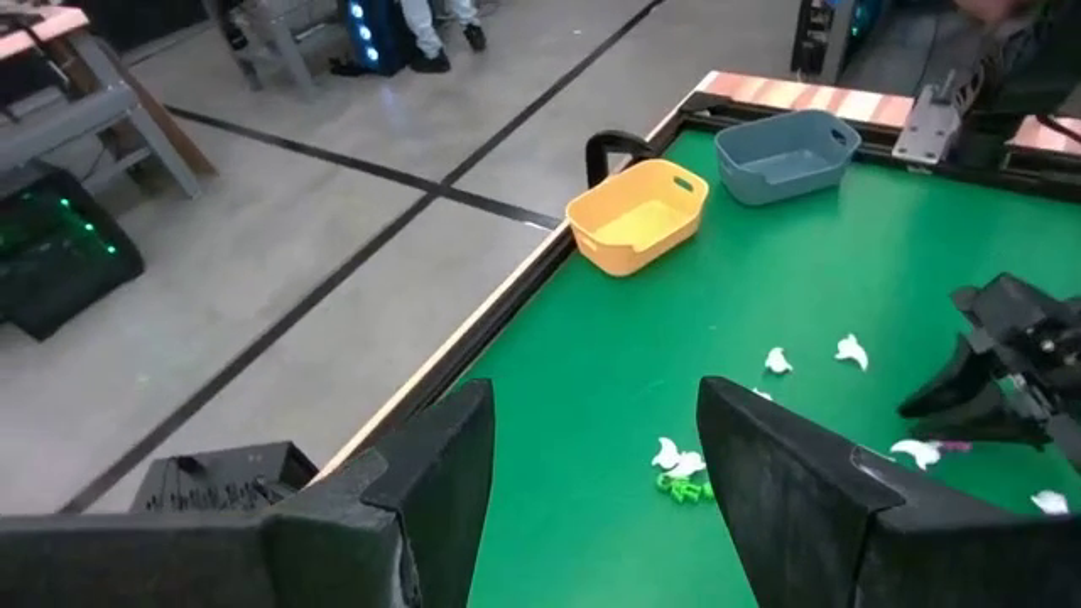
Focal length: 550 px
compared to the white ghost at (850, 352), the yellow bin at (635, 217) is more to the left in this shot.
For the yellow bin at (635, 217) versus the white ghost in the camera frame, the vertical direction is up.
